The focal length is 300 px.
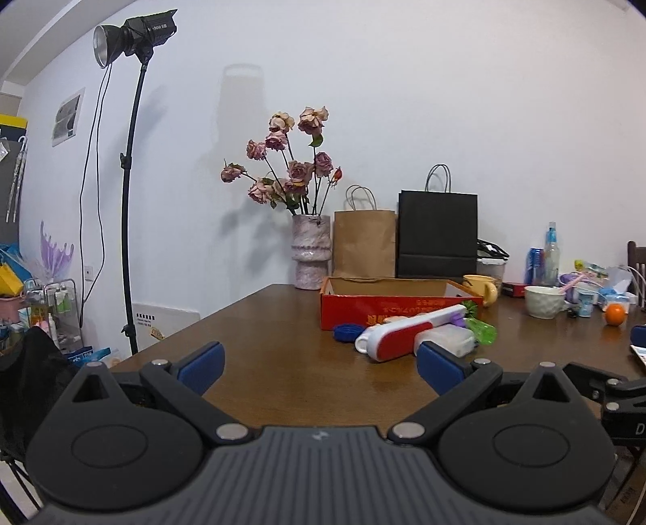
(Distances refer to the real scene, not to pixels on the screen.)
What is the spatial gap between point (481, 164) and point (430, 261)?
1.383ft

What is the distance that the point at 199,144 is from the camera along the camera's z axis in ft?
3.650

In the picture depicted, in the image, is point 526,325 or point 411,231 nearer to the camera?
point 526,325

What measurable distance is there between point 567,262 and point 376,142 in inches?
34.47

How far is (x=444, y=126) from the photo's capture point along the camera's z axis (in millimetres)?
926

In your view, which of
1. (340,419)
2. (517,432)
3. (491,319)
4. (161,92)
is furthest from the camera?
(161,92)

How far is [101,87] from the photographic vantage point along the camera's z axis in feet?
3.809

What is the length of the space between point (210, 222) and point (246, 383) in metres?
0.919

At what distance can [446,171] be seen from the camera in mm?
948

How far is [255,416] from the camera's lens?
29.1 centimetres

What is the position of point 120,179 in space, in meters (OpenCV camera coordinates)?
(-1.009, -0.449, 1.217)

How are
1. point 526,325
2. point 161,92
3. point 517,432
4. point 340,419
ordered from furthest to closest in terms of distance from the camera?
point 161,92, point 526,325, point 340,419, point 517,432

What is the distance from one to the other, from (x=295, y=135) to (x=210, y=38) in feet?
2.427

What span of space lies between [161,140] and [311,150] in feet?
2.368

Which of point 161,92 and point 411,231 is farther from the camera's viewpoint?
point 161,92

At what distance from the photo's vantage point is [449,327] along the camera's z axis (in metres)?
0.448

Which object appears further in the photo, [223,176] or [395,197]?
[395,197]

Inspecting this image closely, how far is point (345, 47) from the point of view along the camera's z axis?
0.951m

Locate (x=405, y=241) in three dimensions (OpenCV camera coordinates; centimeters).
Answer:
(25.6, -8.7, 90.2)

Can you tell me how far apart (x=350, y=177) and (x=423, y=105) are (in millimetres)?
391

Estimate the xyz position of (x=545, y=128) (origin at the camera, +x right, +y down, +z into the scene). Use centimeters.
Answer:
(87.1, -55.0, 83.6)

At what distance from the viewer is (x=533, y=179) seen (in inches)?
34.63

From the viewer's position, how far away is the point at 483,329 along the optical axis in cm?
41.9
